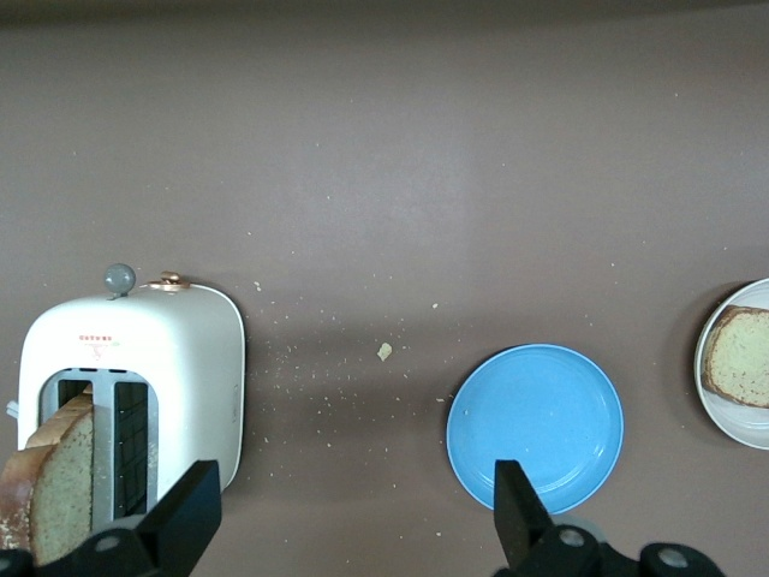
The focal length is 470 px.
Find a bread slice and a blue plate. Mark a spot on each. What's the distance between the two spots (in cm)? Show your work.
Bread slice: at (735, 360), depth ≈ 51.3 cm
Blue plate: at (537, 405), depth ≈ 52.6 cm
Offset in the image plane ≈ 22.4 cm
Depth offset = 52.6 − 51.3 = 1.3 cm
Straight-line distance = √(offset in the image plane² + depth offset²) = √(22.4² + 1.3²) = 22.4 cm
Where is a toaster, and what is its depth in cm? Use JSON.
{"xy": [156, 351], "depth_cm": 34.8}
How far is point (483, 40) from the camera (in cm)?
49.5
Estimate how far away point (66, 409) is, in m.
0.342
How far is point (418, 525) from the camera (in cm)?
53.9
